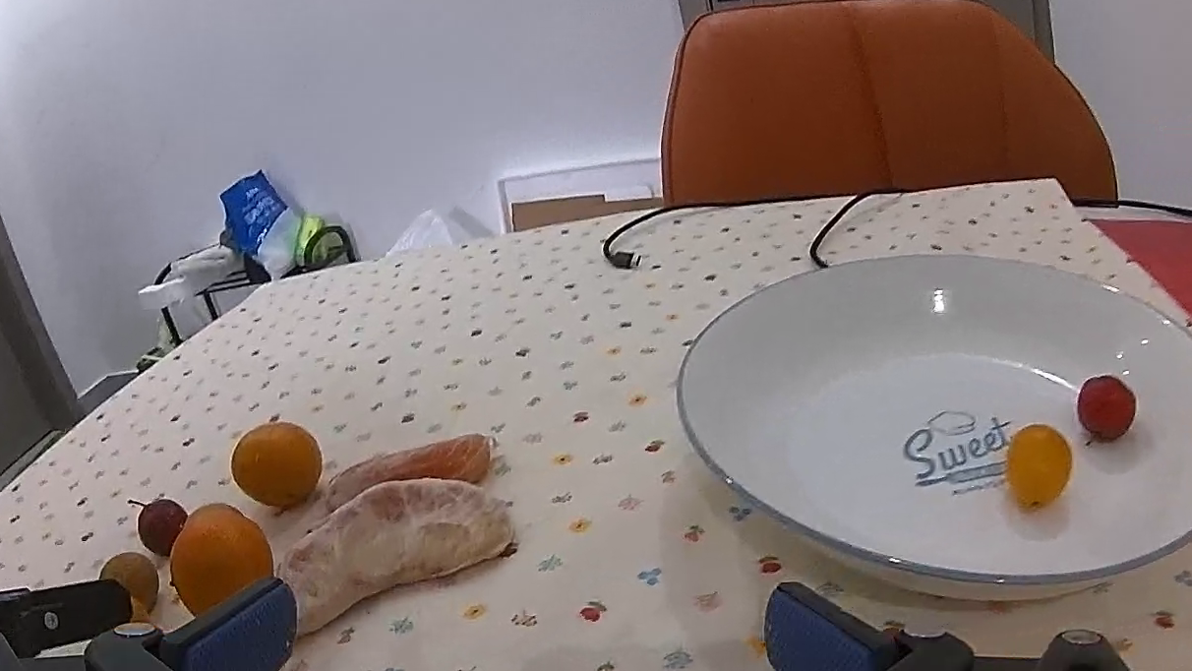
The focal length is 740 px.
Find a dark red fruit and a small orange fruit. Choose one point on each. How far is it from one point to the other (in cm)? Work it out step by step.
Dark red fruit: at (1108, 405), depth ≈ 20.1 cm
Small orange fruit: at (278, 463), depth ≈ 29.7 cm
Offset in the image plane ≈ 31.0 cm
Depth offset = 29.7 - 20.1 = 9.6 cm
Straight-line distance = √(offset in the image plane² + depth offset²) = √(31.0² + 9.6²) = 32.5 cm
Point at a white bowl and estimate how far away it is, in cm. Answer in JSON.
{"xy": [858, 396], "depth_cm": 27.1}
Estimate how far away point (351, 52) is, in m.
1.722
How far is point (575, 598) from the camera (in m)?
0.223
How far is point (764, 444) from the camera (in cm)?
24.9
